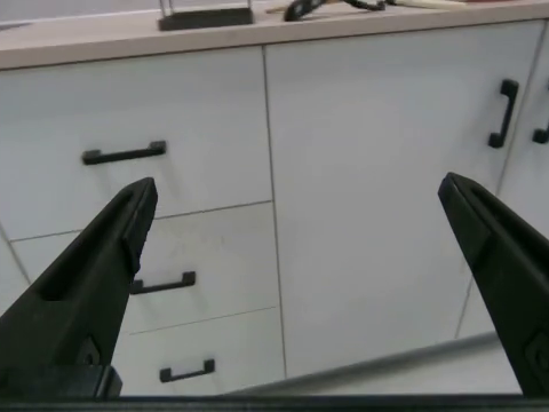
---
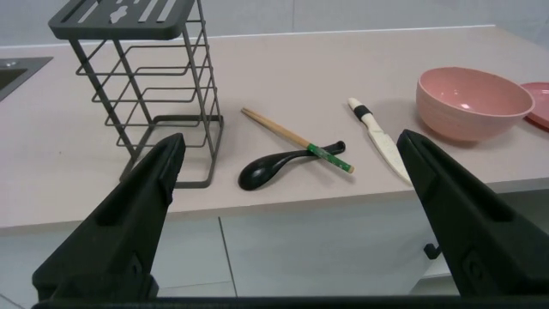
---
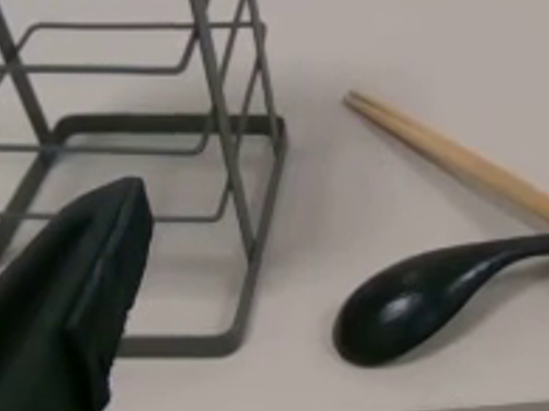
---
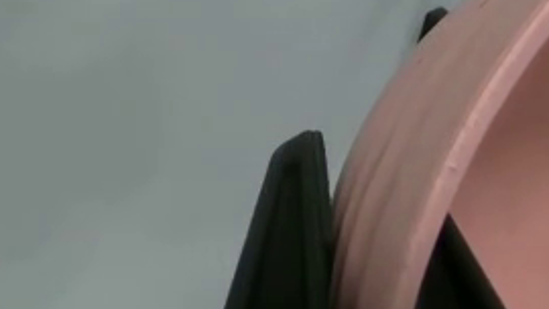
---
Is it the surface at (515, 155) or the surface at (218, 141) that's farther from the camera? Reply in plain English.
The surface at (218, 141) is the more distant one.
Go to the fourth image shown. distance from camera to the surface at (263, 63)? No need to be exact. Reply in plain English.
That's 274 millimeters.
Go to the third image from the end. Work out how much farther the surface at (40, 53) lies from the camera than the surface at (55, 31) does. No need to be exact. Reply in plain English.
477 millimeters, approximately.
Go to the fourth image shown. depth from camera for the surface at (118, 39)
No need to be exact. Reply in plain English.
I'd say 223 millimeters.
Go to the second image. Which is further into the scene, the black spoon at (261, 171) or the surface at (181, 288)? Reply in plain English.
The surface at (181, 288) is farther.
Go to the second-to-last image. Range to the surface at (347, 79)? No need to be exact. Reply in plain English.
Depth: 519 millimeters.
